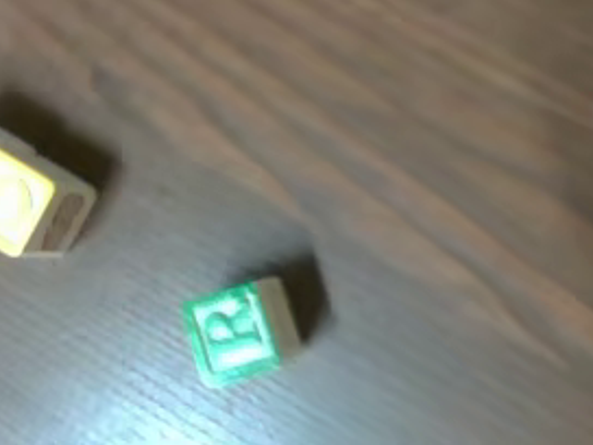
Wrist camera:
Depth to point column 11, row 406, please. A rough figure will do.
That's 0.29 metres.
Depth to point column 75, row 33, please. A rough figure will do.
That's 0.29 metres.
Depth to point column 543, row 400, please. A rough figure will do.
That's 0.24 metres.
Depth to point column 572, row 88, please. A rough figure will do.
That's 0.25 metres.
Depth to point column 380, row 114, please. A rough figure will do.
That's 0.26 metres.
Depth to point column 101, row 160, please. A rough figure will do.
That's 0.29 metres.
